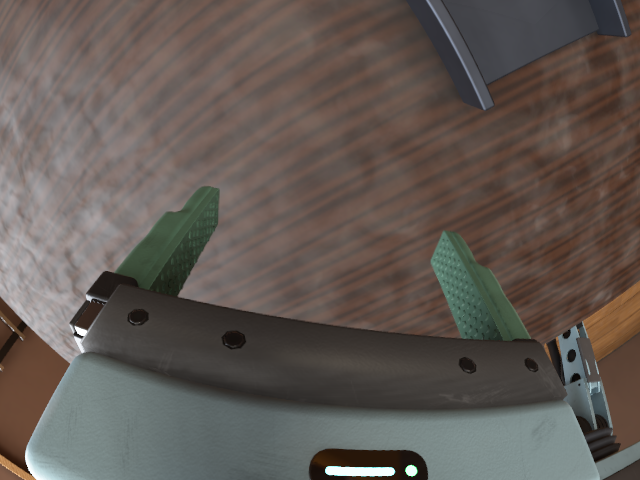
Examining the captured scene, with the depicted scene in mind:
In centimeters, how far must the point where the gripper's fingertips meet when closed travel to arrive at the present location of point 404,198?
12.2

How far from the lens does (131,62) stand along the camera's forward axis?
193mm

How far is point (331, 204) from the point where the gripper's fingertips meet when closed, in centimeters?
10.8

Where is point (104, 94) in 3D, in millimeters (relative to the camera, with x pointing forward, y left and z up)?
(204, 180, 122)

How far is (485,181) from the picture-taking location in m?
0.242

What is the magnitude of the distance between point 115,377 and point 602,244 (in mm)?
433

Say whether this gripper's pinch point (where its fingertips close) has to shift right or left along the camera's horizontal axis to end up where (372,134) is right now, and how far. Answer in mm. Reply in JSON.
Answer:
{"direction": "right", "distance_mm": 33}

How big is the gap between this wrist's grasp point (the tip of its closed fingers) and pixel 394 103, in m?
0.121

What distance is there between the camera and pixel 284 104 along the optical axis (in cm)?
21.6

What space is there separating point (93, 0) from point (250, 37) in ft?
0.486

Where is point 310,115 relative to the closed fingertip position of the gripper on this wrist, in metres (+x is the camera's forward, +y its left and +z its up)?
(0.067, 0.013, 0.084)

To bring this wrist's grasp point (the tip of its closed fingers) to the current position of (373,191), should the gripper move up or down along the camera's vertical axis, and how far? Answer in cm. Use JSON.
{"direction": "up", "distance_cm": 3.2}

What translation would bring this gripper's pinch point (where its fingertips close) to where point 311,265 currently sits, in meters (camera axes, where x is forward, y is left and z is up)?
(0.138, 0.014, -0.030)

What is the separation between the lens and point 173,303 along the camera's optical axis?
0.062m

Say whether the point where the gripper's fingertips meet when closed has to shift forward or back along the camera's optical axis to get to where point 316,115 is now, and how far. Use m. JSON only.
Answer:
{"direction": "forward", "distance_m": 0.067}

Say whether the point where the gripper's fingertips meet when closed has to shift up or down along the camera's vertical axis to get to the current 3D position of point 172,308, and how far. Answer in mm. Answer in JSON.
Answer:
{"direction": "down", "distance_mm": 21}

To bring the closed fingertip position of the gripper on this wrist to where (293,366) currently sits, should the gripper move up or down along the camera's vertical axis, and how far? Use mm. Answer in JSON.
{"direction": "down", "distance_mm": 30}

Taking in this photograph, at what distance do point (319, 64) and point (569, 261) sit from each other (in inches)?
13.02

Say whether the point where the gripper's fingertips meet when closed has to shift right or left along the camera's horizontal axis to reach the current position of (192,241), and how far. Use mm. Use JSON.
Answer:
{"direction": "left", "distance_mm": 54}

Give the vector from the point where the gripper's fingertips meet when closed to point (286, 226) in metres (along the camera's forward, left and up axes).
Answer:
(0.117, 0.034, 0.005)
